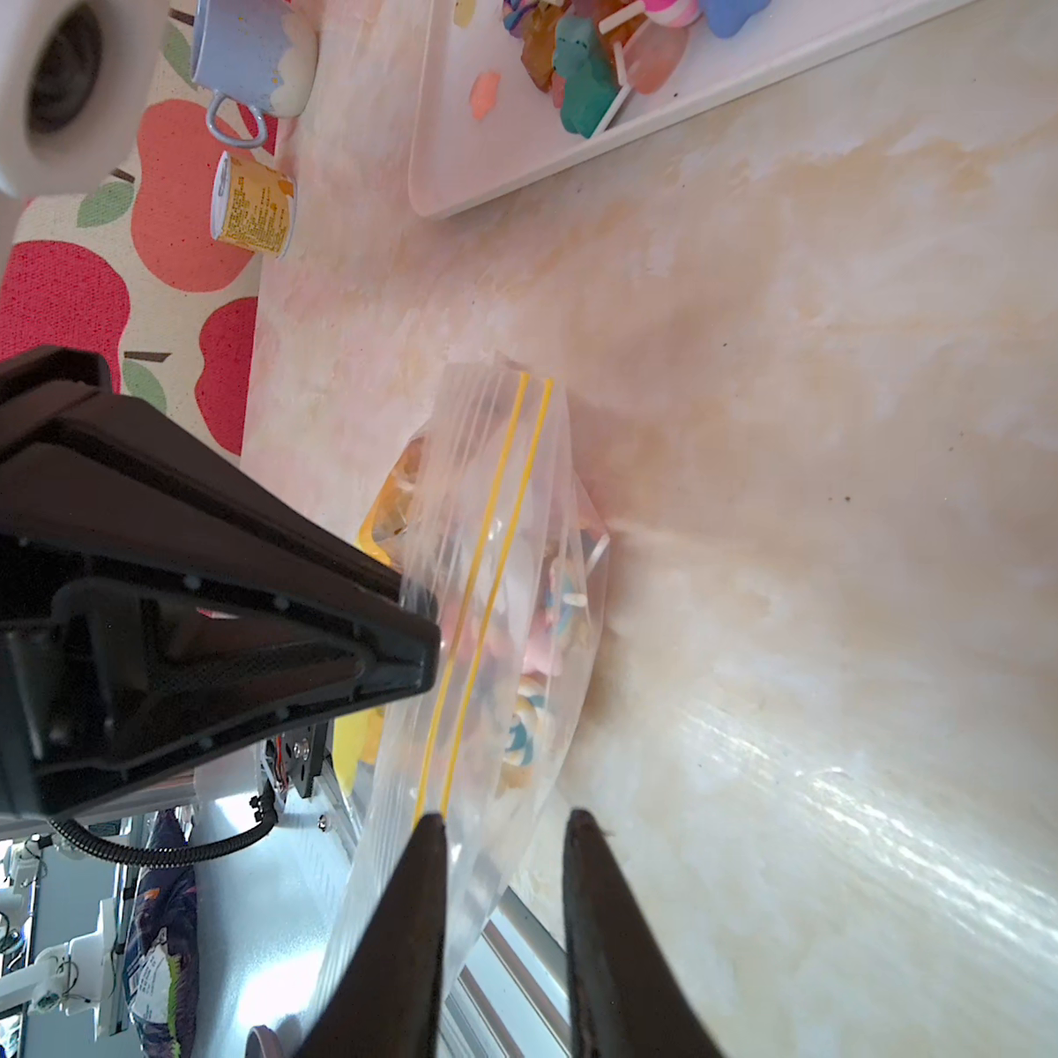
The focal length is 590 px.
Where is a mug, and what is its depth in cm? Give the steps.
Pixel: (255, 38)
Endpoints: (193, 74), (313, 74)
Span in pixels = 313 − 193 = 120 px
True span ≈ 10.2 cm
Distance from the camera = focal length × true span ÷ span in pixels = 590 × 10.2 ÷ 120 = 50.1 cm
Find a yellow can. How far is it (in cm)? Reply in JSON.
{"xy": [255, 196], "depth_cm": 54.8}
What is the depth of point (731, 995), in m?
0.16
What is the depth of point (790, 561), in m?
0.16
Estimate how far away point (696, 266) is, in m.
0.19
